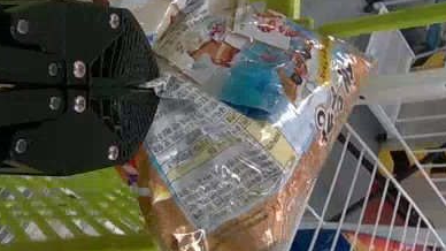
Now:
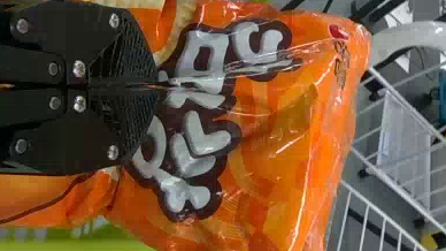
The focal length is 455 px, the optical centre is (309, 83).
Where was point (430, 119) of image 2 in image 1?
[415, 41]
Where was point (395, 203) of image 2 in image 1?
[365, 116]
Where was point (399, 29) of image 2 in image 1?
out of view
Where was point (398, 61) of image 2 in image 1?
out of view
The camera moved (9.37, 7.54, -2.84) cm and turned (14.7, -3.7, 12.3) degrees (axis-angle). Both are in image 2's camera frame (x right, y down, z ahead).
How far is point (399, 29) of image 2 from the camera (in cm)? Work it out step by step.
Same point in image 1: out of view, so can't triangulate
Estimated depth: about 32.3 cm
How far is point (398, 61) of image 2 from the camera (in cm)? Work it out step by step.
Same point in image 1: out of view, so can't triangulate
Estimated depth: about 277.8 cm
